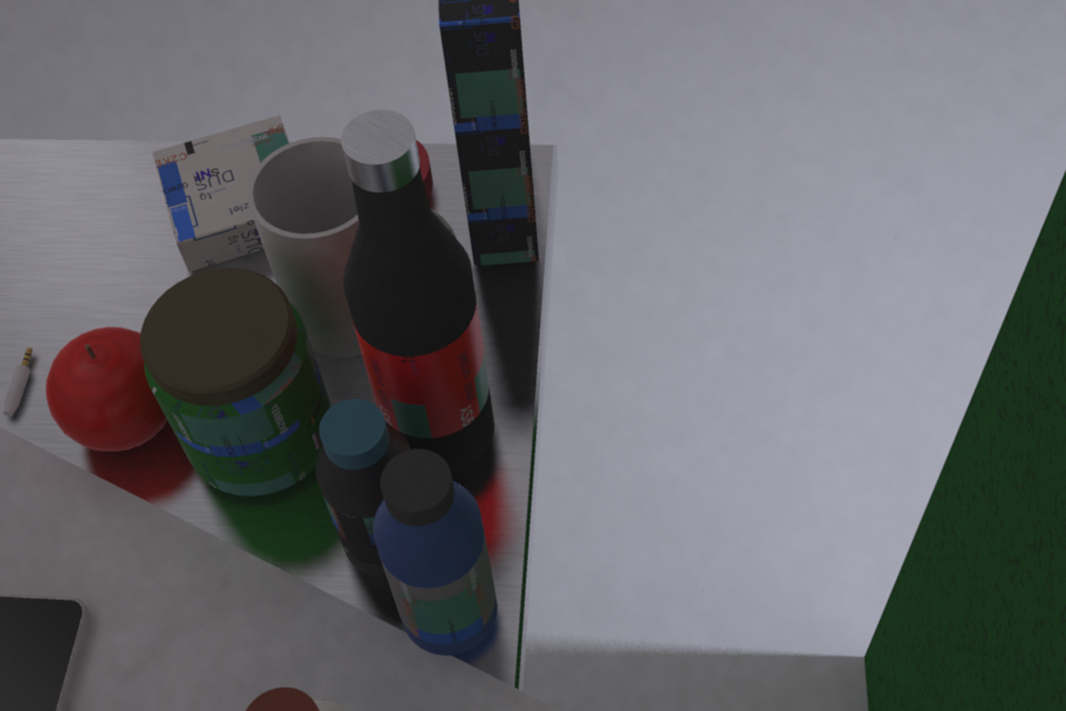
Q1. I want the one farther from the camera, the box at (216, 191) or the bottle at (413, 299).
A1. the box

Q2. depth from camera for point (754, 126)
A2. approx. 79.5 inches

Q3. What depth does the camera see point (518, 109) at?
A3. approx. 27.2 inches

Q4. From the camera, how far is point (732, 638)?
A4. approx. 62.0 inches

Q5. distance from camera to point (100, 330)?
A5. approx. 28.1 inches

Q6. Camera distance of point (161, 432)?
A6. approx. 29.3 inches

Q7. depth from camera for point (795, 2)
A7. approx. 85.2 inches

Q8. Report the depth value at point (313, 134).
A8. approx. 81.0 inches

